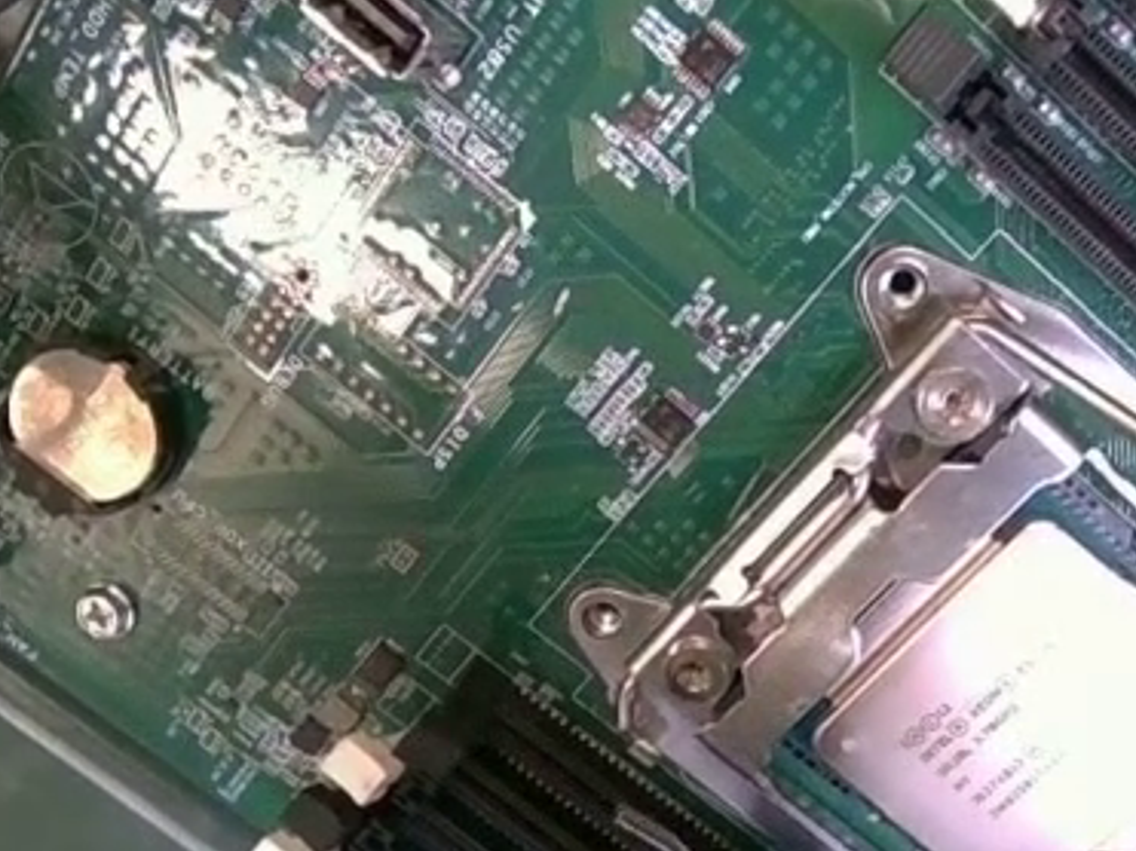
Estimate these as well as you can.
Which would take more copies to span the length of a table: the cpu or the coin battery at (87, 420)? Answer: The coin battery
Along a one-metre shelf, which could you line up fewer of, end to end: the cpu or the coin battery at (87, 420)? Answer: The cpu
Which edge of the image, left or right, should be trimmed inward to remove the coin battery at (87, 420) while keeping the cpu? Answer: Left
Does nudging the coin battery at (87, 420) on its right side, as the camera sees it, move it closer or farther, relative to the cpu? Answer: Farther
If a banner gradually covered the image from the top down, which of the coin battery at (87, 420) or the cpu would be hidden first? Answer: The coin battery
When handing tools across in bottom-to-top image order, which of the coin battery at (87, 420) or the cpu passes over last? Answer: The coin battery
